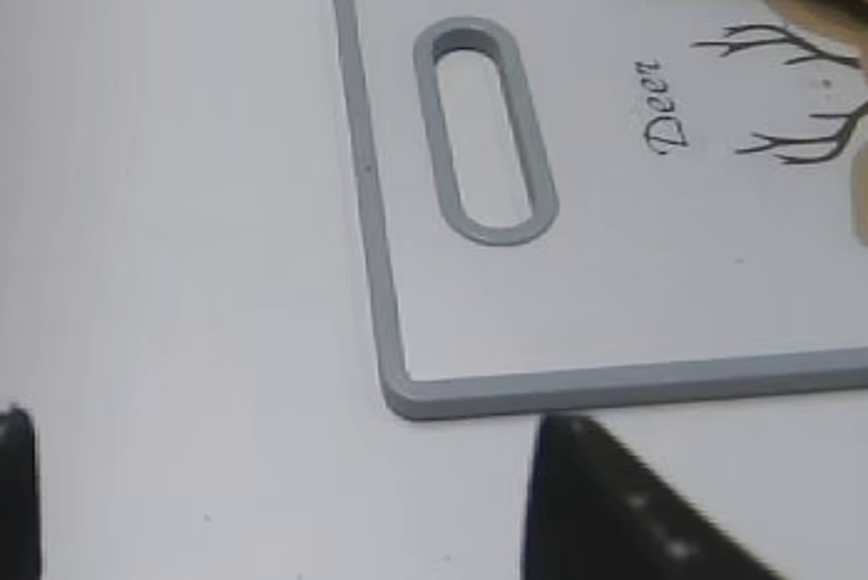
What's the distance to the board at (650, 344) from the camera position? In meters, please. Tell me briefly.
Close to 0.382 m.

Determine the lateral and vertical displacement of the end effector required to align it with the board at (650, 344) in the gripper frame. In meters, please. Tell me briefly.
Move 0.119 m right and 0.110 m down.

